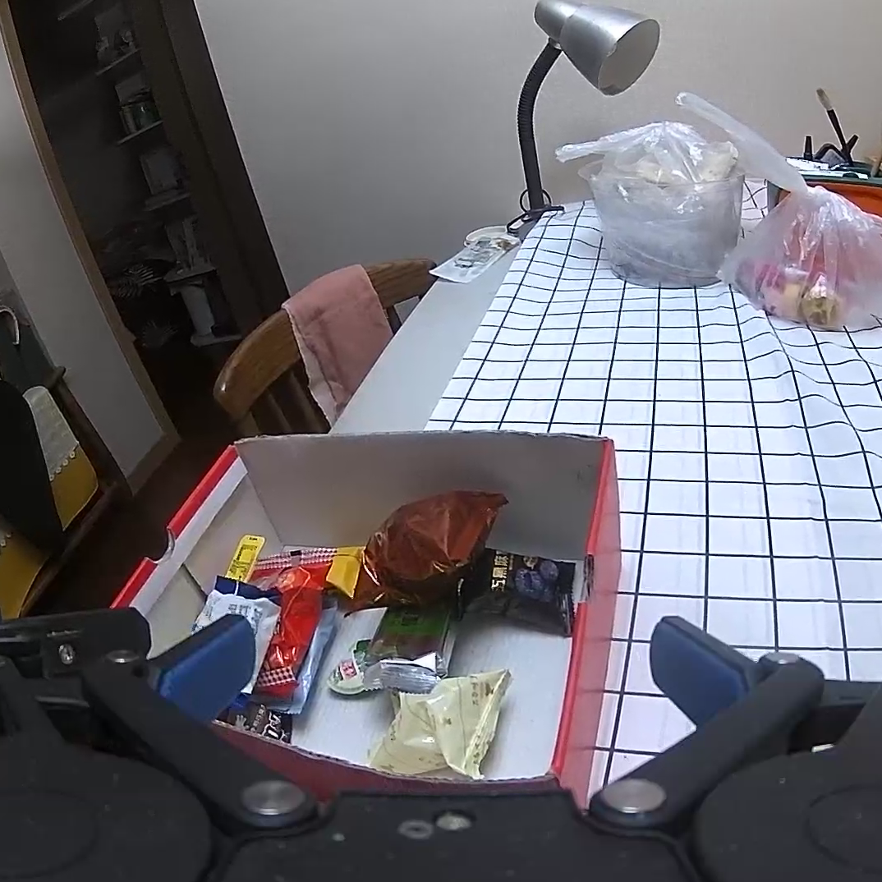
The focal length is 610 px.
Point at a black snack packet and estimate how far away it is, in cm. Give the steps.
Pixel: (525, 588)
Endpoints: (515, 620), (526, 555)
Size in the image = √((526 − 515)² + (620 − 555)²) = 66 px
Real size ≈ 4.2 cm
Distance = focal length × real size / size in the image = 610 × 4.2 / 66 = 38.8 cm
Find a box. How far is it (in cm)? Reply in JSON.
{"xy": [292, 492], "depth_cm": 45.4}
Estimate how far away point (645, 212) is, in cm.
68.5
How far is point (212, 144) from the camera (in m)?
2.313
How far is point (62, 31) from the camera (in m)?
2.020
